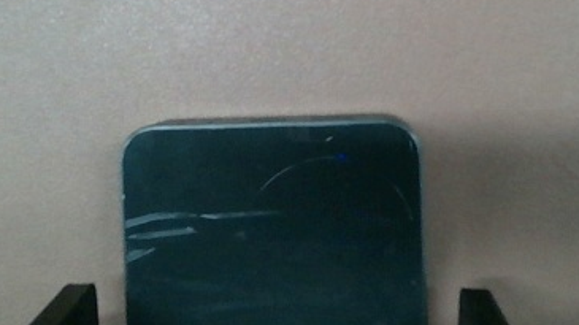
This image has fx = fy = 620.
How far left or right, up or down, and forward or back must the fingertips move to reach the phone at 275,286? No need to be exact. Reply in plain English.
It's 0 centimetres left, 1 centimetre up and 2 centimetres back.
